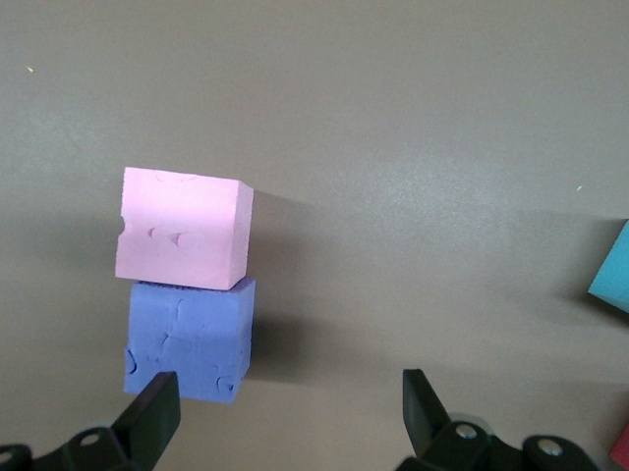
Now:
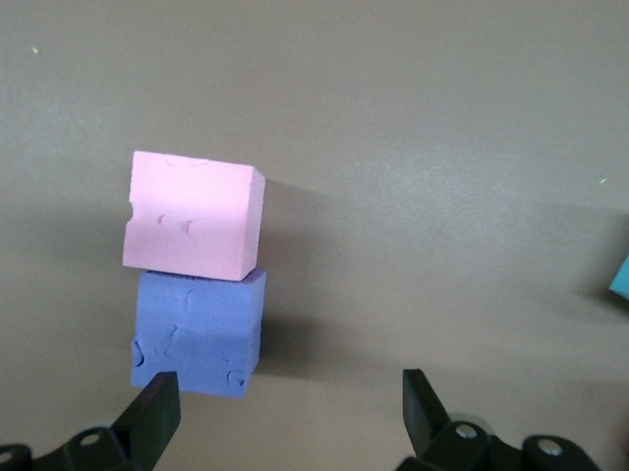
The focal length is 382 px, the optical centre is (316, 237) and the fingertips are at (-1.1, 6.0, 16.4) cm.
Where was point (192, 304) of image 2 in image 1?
[182, 313]
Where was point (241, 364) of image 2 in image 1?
[230, 370]
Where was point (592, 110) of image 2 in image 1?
[567, 120]
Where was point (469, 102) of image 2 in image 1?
[449, 114]
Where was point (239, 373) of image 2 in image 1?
[228, 378]
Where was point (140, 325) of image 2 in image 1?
[132, 333]
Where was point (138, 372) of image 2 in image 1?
[131, 379]
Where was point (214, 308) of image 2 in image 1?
[203, 317]
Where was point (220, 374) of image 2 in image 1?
[210, 380]
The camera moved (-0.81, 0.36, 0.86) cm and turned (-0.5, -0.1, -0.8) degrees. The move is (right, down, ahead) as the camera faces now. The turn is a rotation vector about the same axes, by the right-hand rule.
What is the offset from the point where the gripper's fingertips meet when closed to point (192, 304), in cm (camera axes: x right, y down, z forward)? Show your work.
Same point in image 1: (182, 313)
Lens distortion: small
Corrected for the turn = (182, 313) rotated by (0.5, 0.1, 0.8) degrees = (182, 308)
Parallax in x = 182 − 192 = -10 px
Pixels from centre = 182 − 316 = -134 px
Depth = (focal length × move right − pixels from centre × move ahead) / parallax = (382 × (-0.81) − (-134) × 0.86) / (-10) = (-309.42 − (-115.24)) / (-10) = -194.18 / (-10) = 19.4 cm
Right of the camera = (x − centre x) × depth / focal length = (192 − 316) × 19.4 / 382 = -6.3 cm
Down from the camera = (y − centre y) × depth / focal length = (304 − 237) × 19.4 / 382 = 3.4 cm
From the fingertips = (right, down, depth) − fingertips = (-6.3, 3.4, 19.4) − (-1.1, 6.0, 16.4) = (-5.2, -2.6, 3.0) cm
Between the fingers? no
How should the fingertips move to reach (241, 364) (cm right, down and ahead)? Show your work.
Same point in image 1: (230, 370)
Lens distortion: small
Corrected for the turn = (230, 370) rotated by (0.5, 0.1, 0.8) degrees = (229, 365)
Parallax in x = 229 − 241 = -12 px
Pixels from centre = 229 − 316 = -87 px
Depth = (focal length × move right − pixels from centre × move ahead) / parallax = (382 × (-0.81) − (-87) × 0.86) / (-12) = (-309.42 − (-74.82)) / (-12) = -234.6 / (-12) = 19.6 cm
Right of the camera = (x − centre x) × depth / focal length = (241 − 316) × 19.6 / 382 = -3.8 cm
Down from the camera = (y − centre y) × depth / focal length = (364 − 237) × 19.6 / 382 = 6.5 cm
From the fingertips = (right, down, depth) − fingertips = (-3.8, 6.5, 19.6) − (-1.1, 6.0, 16.4) = (-2.7, 0.5, 3.2) cm
Between the fingers? no
